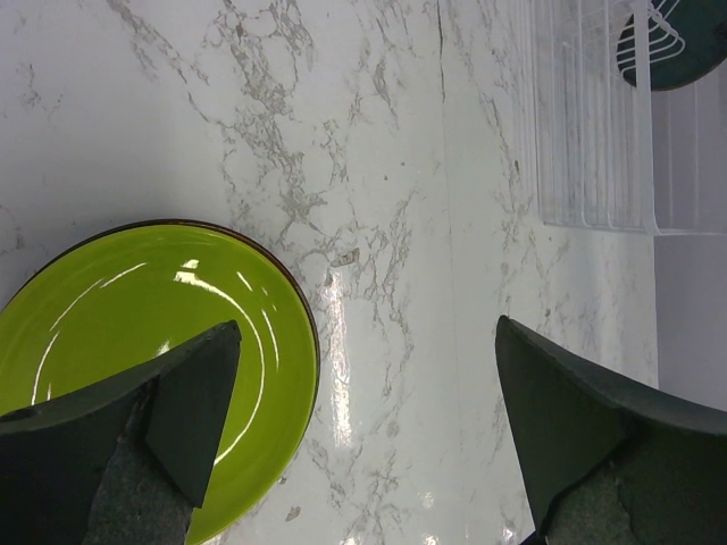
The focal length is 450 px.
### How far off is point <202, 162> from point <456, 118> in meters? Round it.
It comes to 0.23 m.

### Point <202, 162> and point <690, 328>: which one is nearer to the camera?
I'd say point <202, 162>.

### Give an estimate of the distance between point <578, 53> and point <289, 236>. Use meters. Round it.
Close to 0.46 m.

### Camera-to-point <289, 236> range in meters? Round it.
Somewhere near 0.28 m.

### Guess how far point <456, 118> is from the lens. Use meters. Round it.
I'd say 0.39 m.

